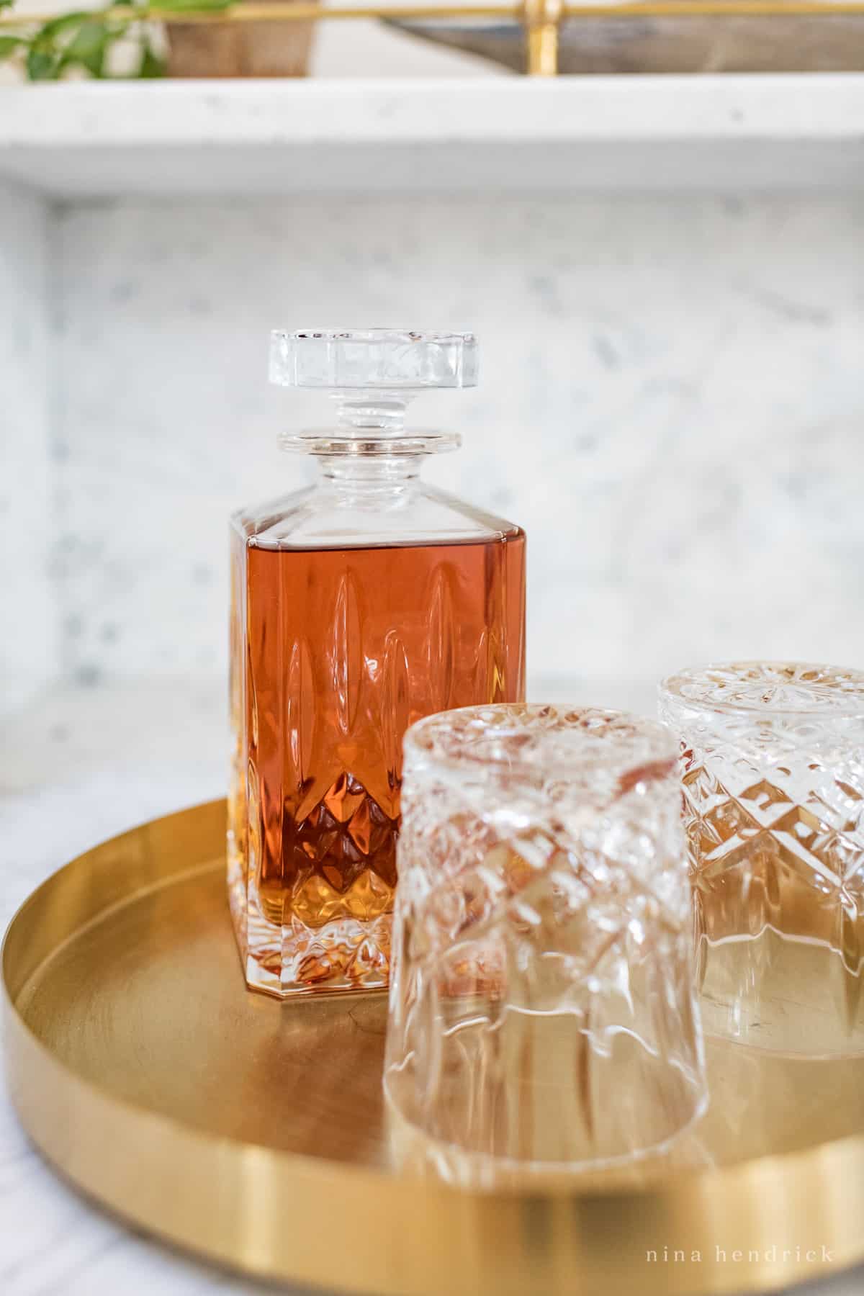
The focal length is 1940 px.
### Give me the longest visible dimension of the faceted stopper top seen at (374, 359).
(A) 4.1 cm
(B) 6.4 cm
B

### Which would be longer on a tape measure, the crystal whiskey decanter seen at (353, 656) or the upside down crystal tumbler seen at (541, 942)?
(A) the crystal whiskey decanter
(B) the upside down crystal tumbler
A

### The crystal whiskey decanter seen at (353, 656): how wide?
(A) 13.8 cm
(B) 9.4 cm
B

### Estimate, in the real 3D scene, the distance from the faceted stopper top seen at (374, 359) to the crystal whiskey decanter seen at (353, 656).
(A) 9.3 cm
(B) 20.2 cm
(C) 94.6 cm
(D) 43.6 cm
A

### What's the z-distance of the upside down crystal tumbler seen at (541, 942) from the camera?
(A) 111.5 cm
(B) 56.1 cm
B

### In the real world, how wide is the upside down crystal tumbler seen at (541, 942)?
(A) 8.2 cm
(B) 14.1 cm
A

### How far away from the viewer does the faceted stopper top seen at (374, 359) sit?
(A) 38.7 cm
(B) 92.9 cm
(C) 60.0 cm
C

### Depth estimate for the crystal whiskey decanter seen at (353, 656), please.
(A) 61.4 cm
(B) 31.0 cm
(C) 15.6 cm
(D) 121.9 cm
A

